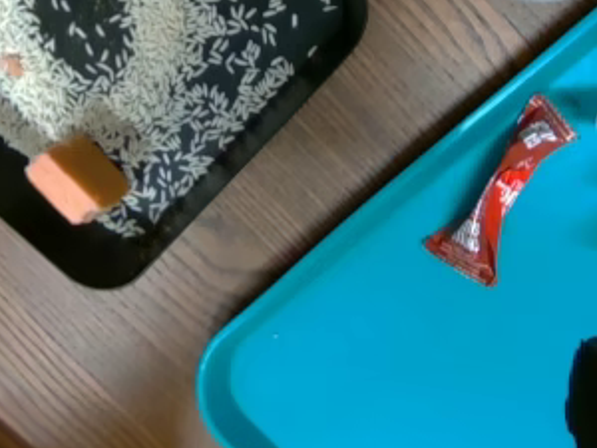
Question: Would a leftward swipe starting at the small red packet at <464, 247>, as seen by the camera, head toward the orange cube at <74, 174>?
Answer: Yes.

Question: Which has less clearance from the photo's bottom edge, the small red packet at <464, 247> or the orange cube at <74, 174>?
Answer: The small red packet.

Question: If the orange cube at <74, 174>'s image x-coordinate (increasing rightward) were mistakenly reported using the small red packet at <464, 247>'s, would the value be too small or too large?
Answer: Too large.

